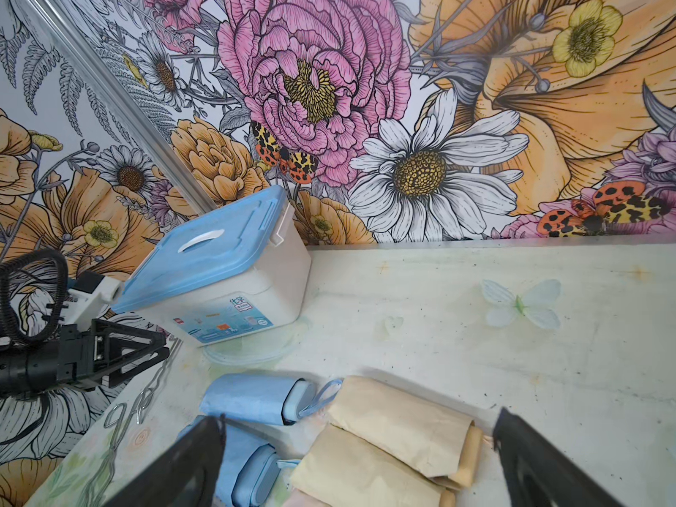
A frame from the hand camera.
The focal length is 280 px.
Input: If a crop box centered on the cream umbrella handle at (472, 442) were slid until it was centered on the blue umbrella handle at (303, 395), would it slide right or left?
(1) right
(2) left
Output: (2)
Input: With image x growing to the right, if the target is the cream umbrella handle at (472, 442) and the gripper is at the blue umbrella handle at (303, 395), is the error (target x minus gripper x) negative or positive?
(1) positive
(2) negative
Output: (1)
